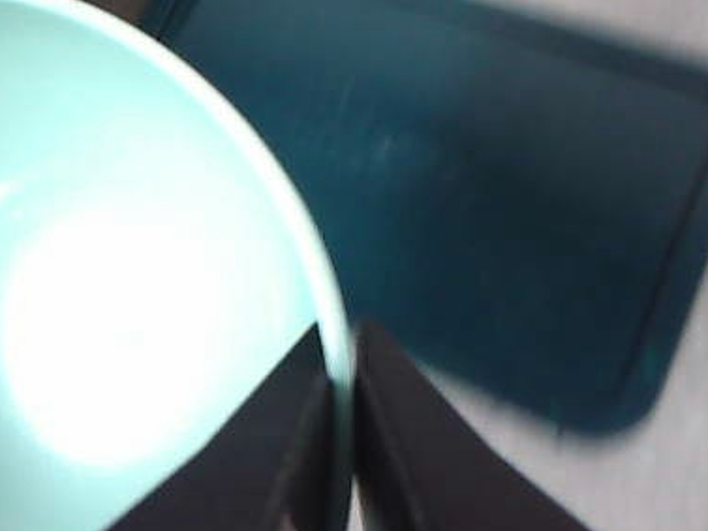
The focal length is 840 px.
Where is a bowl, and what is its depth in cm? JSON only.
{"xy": [21, 257], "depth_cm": 16.9}
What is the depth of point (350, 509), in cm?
10.5
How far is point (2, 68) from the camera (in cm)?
14.5
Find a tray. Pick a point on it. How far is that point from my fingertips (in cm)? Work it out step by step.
Where the fingertips would meet: pixel (346, 350), depth: about 12.3 cm
Tray: pixel (515, 179), depth: about 34.8 cm
Forward = object depth - fingertip depth = 34.8 - 12.3 = 22.5 cm
Right of the fingertips: about 7.1 cm
Down from the fingertips: about -1.7 cm
Straight-line distance = sqrt(forward^2 + right^2 + down^2) = sqrt(22.5^2 + 7.1^2 + (-1.7)^2) = 23.7 cm
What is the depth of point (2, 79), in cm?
14.8
